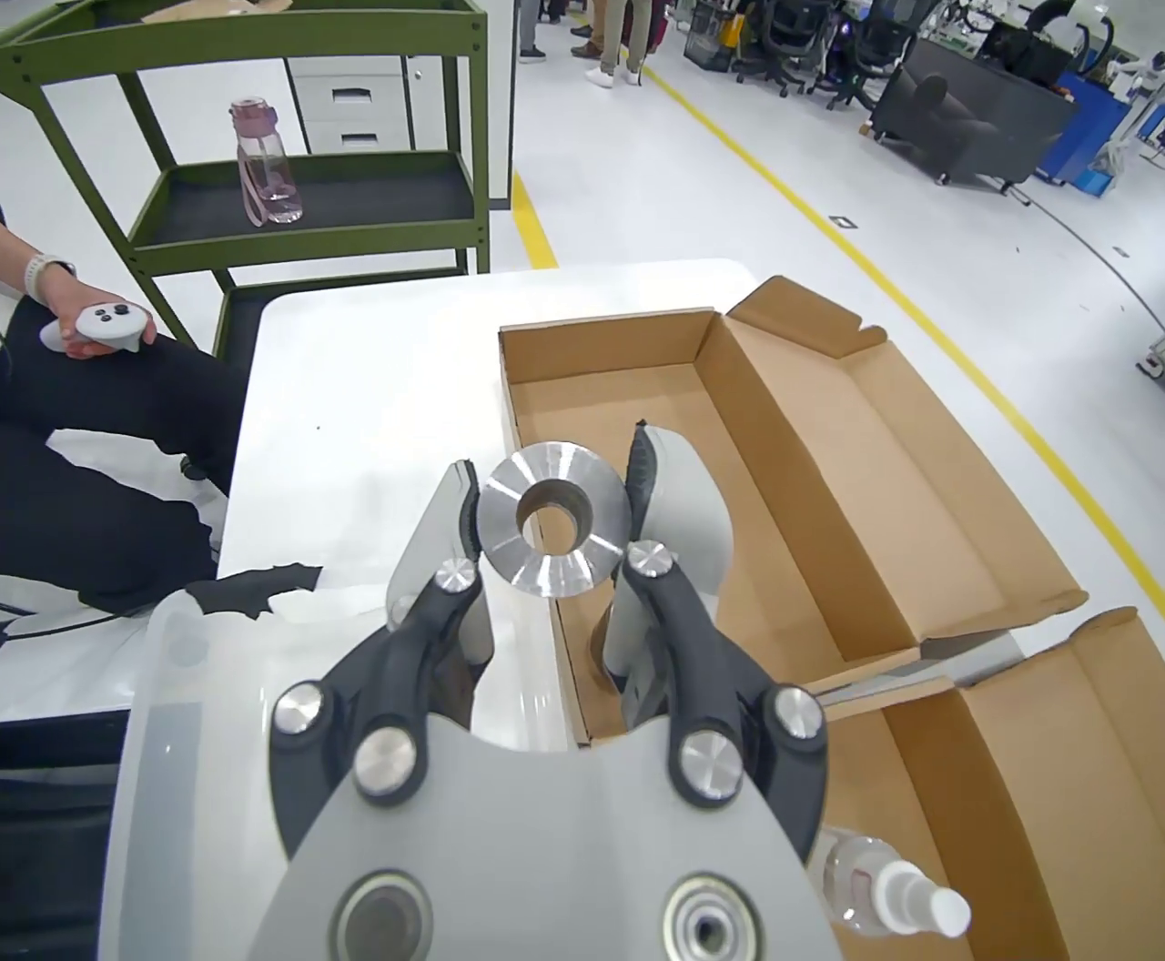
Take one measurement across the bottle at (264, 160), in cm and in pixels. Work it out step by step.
Real size ≈ 8.6 cm
Endpoints: (240, 168), (285, 155)
Size in the image = √((285 − 240)² + (168 − 155)²) = 47 px
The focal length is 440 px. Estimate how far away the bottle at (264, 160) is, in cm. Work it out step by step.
Distance = focal length × real size ÷ size in the image = 440 × 8.6 ÷ 47 = 80.5 cm
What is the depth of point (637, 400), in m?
0.423
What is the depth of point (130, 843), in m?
0.160
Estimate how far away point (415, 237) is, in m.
0.835
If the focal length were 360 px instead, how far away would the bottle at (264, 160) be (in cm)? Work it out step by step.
Distance = focal length × real size ÷ size in the image = 360 × 8.6 ÷ 47 = 65.9 cm
